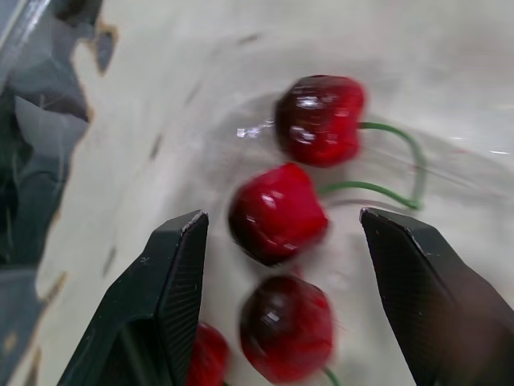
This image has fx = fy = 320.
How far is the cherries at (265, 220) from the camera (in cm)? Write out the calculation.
Real span ≈ 2.9 cm
Endpoints: (233, 237), (315, 196)
Span in pixels = √((315 - 233)² + (237 - 196)²) = 92 px
Distance = focal length · real span / span in pixels = 320 · 2.9 / 92 = 10.1 cm
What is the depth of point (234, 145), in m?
0.12
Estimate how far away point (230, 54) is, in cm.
12.2
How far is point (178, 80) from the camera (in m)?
0.12
